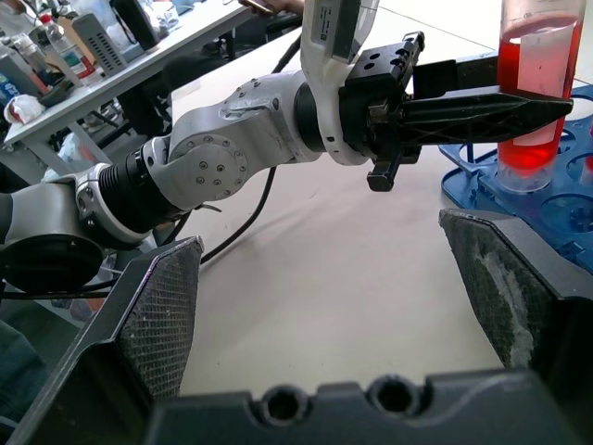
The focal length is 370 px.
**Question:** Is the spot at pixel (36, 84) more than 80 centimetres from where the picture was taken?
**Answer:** yes

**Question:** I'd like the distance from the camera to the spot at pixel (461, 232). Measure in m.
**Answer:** 0.091 metres

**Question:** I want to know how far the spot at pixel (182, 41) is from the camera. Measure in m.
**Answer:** 1.084 metres

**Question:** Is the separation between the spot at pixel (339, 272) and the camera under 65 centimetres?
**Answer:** yes

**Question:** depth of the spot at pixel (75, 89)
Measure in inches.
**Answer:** 44.7 inches

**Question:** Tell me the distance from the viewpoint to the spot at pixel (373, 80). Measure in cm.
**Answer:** 18.0 centimetres

